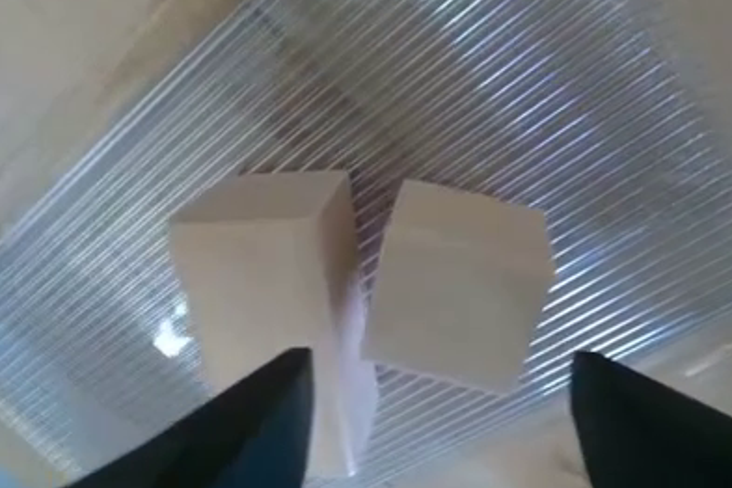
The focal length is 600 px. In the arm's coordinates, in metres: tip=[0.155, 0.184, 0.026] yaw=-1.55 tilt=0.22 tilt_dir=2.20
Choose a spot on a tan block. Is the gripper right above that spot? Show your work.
Tan block: pixel (466, 271)
Where the gripper would land: (450, 366)
Gap right in the image ≈ 0.002 m
Gap up in the image ≈ 0.020 m
Image right, in the arm's axes = (cos(yaw), sin(yaw)) = (cos(-1.55), sin(-1.55)) = (0.021, -1.000)
Image up, in the arm's axes = (-sin(yaw), cos(yaw)) = (1.000, 0.021)
Move = gap right × image right + gap up × image up = 0.002 × (0.021, -1.000) + 0.020 × (1.000, 0.021) = (0.020, -0.002) m
Goal = tip + move = (0.155, 0.184) + (0.020, -0.002) = (0.175, 0.182) m
Distance to move = √(0.020² + (-0.002)²) = 0.02010 m
Lined up (within 0.02 m)? 0.02010 ≥ 0.02, so no
